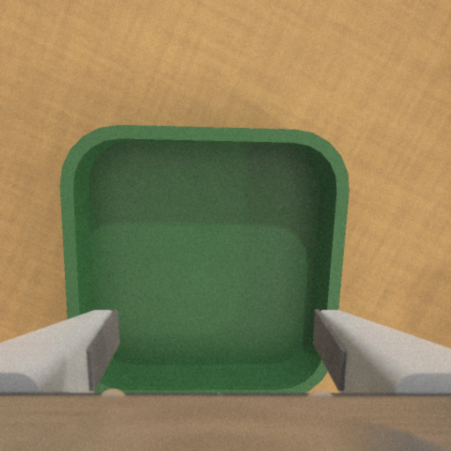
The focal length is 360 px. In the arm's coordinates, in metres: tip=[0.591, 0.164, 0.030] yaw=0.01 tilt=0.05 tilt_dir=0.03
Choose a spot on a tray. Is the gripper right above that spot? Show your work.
Tray: pixel (206, 253)
Where the gripper would land: (207, 238)
Offset right in the image: about 0.000 m
Offset up in the image: about -0.010 m
Image right, in the arm's axes = (cos(yaw), sin(yaw)) = (cos(0.01), sin(0.01)) = (1.000, 0.010)
Image up, in the arm's axes = (-sin(yaw), cos(yaw)) = (-0.010, 1.000)
Move = offset right * image right + offset up * image up = 0.000 * (1.000, 0.010) + (-0.010) * (-0.010, 1.000) = (0.000, -0.010) m
Goal = tip + move = (0.591, 0.164) + (0.000, -0.010) = (0.591, 0.154) m
Distance to move = sqrt(0.000^2 + (-0.010)^2) = 0.010 m
Lined up (within 0.02 m)? 0.010 < 0.02, so yes
